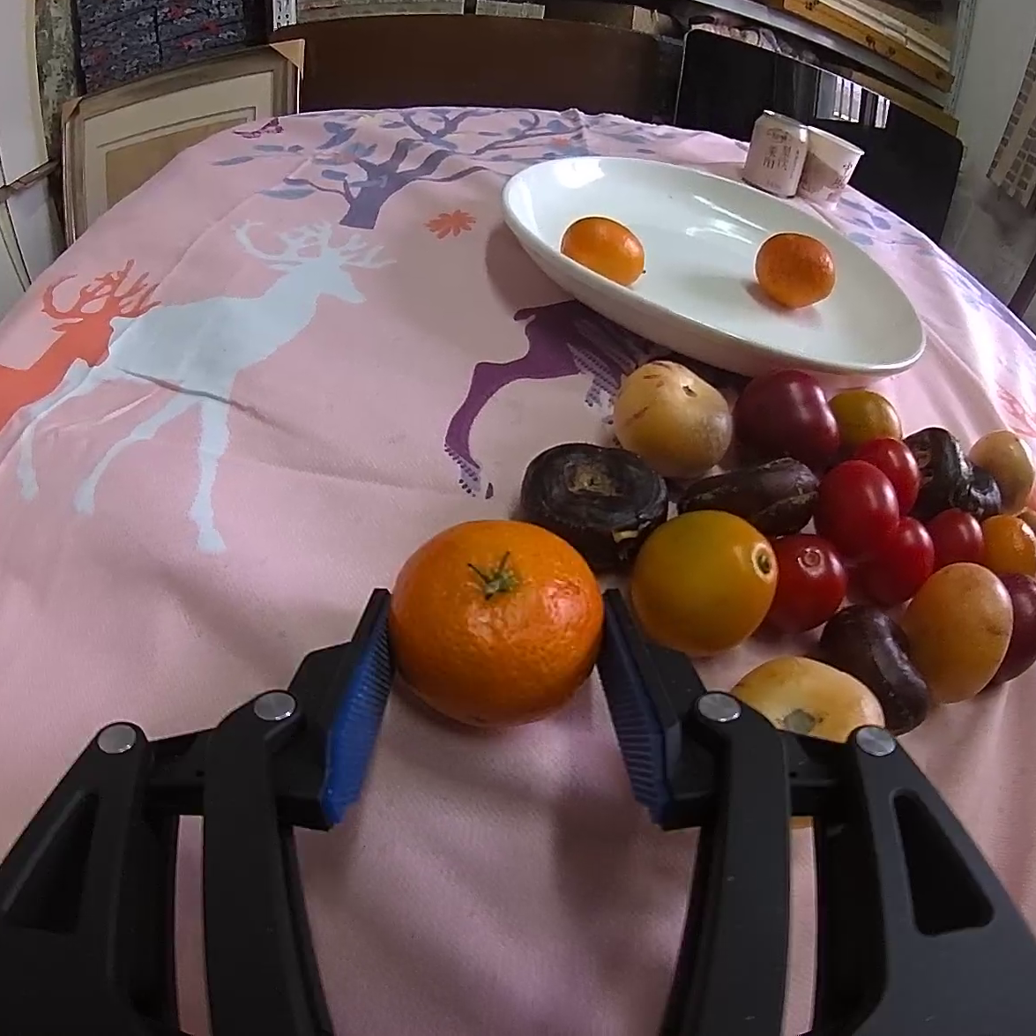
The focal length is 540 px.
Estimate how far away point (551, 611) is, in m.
0.098
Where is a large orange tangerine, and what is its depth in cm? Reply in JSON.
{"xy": [499, 622], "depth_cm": 9.6}
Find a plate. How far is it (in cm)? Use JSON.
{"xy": [856, 349], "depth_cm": 24.7}
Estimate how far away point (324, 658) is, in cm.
9.2
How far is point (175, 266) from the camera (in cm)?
25.5
